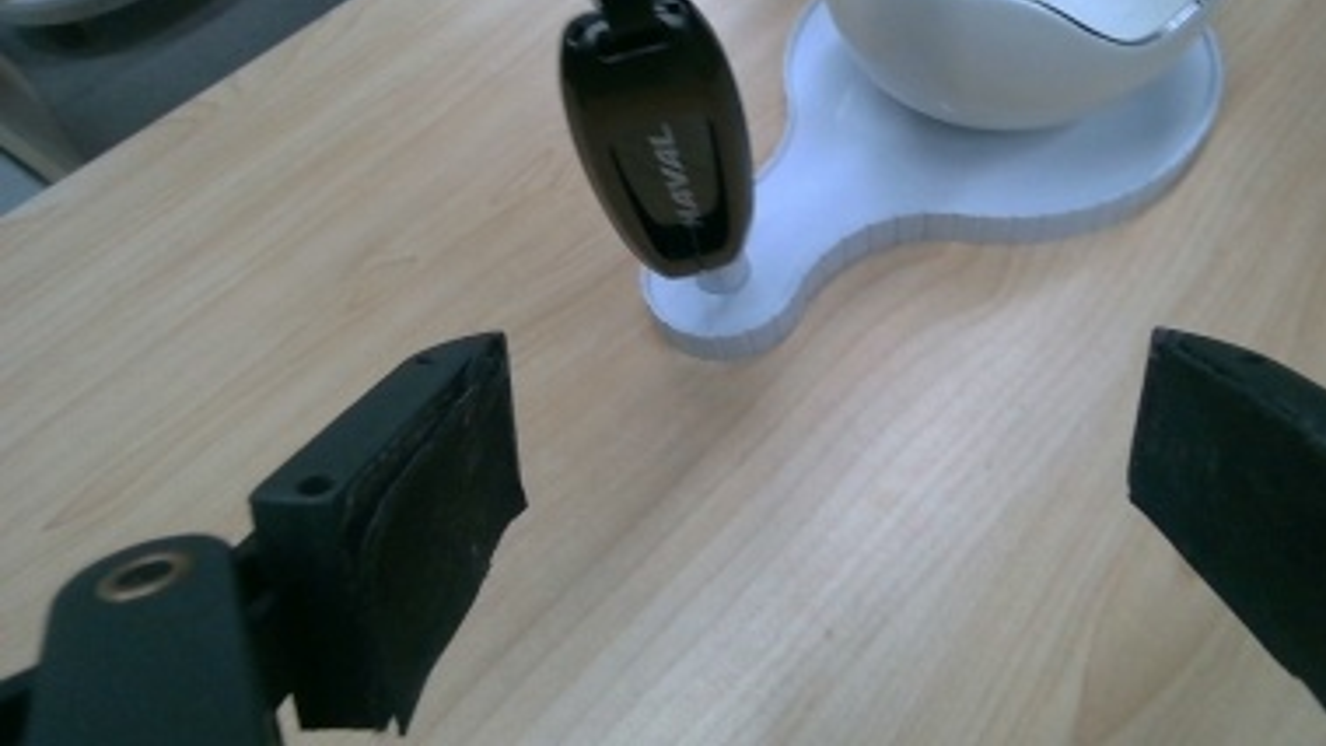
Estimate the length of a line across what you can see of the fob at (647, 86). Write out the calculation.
True span ≈ 3.6 cm
Edges: (568, 113), (724, 61)
Span in pixels = √((724 − 568)² + (113 − 61)²) = 164 px
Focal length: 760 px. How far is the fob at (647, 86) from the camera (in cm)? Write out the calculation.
Distance = focal length × true span ÷ span in pixels = 760 × 3.6 ÷ 164 = 16.7 cm
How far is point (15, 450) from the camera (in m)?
0.29
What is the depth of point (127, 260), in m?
0.33
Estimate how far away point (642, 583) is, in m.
0.23
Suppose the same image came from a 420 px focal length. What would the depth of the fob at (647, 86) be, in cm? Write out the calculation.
Distance = focal length × true span ÷ span in pixels = 420 × 3.6 ÷ 164 = 9.2 cm
